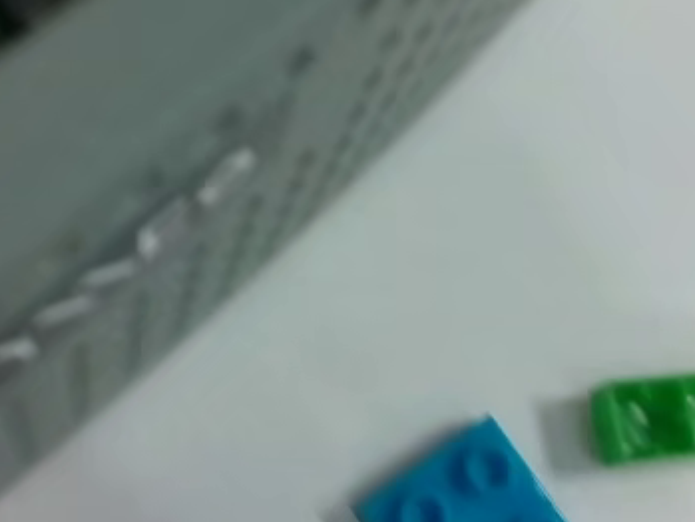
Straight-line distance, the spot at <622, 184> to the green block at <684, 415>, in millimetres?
About 55 mm apart.

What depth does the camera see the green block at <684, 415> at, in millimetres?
Approximately 245 mm.

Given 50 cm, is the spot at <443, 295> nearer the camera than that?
yes

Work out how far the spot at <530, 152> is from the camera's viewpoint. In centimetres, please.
Somewhere near 27.1 cm.

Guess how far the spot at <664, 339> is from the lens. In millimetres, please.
Estimated at 264 mm.

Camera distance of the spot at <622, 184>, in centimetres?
27.3 cm or so.

